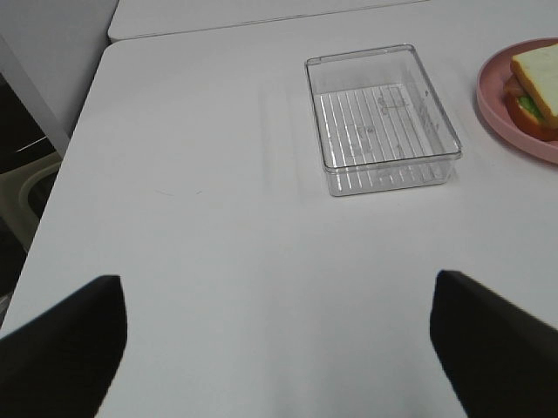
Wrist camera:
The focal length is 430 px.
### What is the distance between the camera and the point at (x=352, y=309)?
around 369mm

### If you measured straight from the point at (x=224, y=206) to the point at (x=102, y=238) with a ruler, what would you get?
around 129mm

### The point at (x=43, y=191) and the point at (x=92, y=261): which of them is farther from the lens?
the point at (x=43, y=191)

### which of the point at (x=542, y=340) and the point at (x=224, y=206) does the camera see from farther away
the point at (x=224, y=206)

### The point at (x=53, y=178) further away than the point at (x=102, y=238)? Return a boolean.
true

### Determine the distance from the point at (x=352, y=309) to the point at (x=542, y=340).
around 296mm

